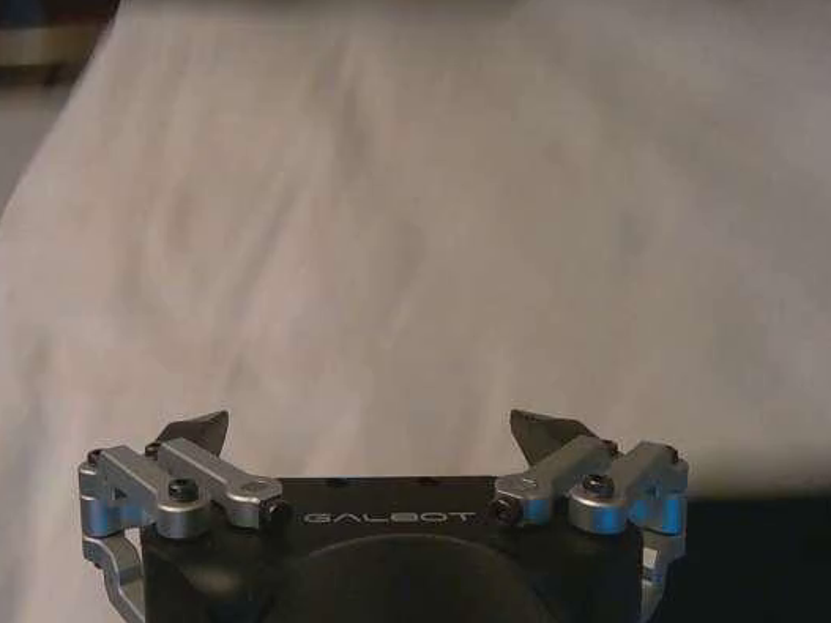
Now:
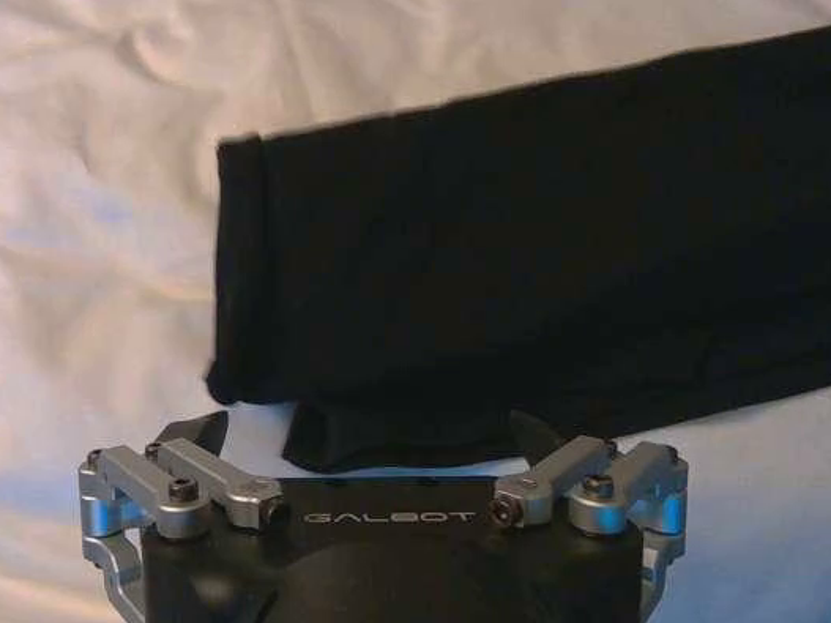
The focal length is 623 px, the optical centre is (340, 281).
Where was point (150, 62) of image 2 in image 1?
[273, 393]
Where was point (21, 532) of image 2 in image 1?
out of view
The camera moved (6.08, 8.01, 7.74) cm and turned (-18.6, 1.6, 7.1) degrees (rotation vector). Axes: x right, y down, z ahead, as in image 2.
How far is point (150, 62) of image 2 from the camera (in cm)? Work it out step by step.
In image 1: (273, 393)
Lens distortion: small
Without the rotation = (273, 393) rotated by (18.6, -1.6, -7.1) degrees = (258, 198)
Shift in y = 198 − 62 = 136 px
Pixels from centre = 198 − 281 = -83 px
Depth = (focal length × move down − pixels from centre × move ahead) ÷ shift = (623 × 8.01 − (-83) × 7.74) ÷ 136 = (4990.23 − (-642.42)) ÷ 136 = 5632.65 ÷ 136 = 41.4 cm
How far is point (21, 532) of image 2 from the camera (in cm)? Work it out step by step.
In image 1: out of view, so can't triangulate
Estimated depth ≈ 26.6 cm
